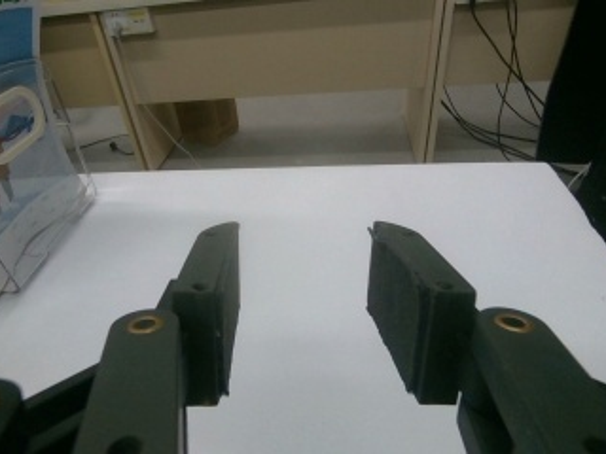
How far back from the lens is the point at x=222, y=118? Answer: Depth: 2010mm.
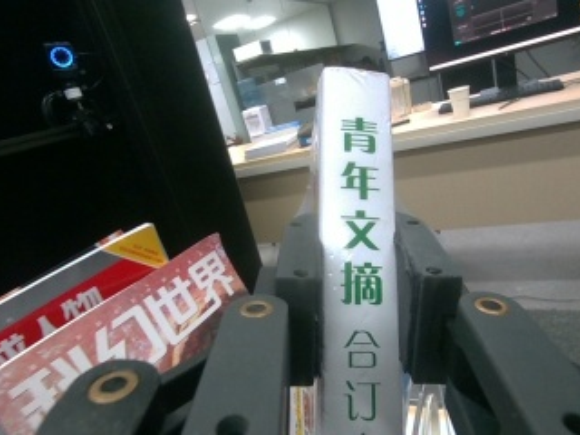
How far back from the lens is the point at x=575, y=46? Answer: Depth: 3248mm.
